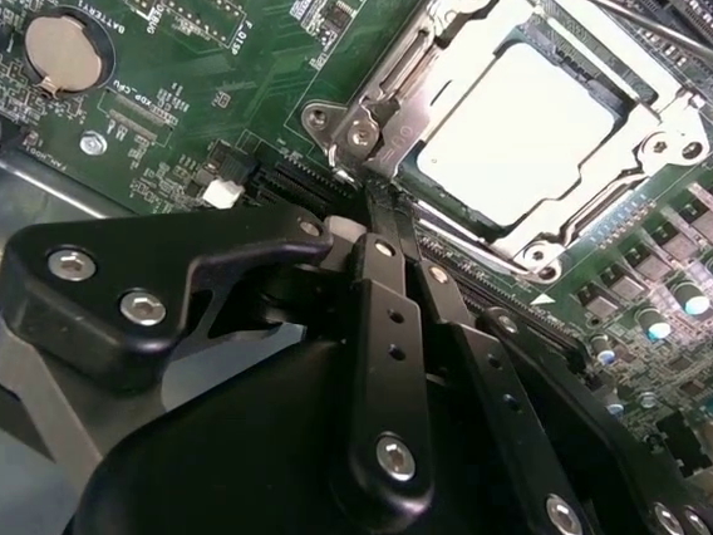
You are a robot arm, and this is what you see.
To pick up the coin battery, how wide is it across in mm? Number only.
23
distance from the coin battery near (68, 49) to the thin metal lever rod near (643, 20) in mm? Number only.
148
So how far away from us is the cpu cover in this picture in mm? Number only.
140
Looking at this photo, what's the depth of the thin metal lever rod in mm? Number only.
124
